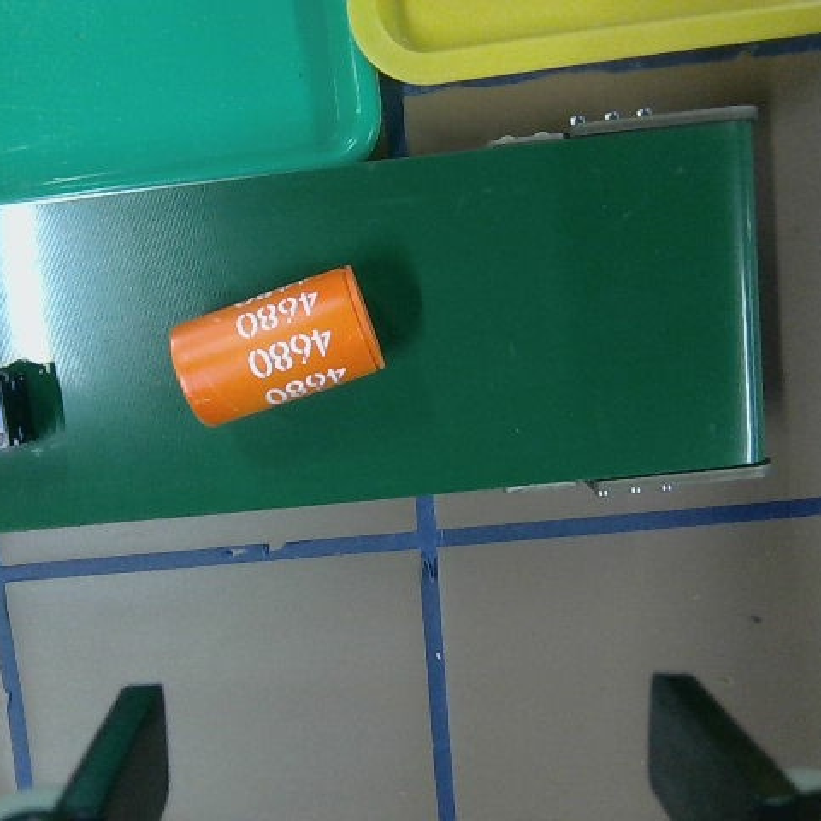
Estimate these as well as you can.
The hand-frame displacement from the fingertips to the smooth orange cylinder is 3.9 centimeters to the left, 6.4 centimeters up and 16.6 centimeters forward.
The gripper's vertical error to the glossy dark-green conveyor belt, expressed in its own frame, is 8.1 centimeters up.
Moving straight along its axis, the tool tip reaches the level of the glossy dark-green conveyor belt after 19.7 centimeters.
The glossy dark-green conveyor belt lies to the gripper's right.
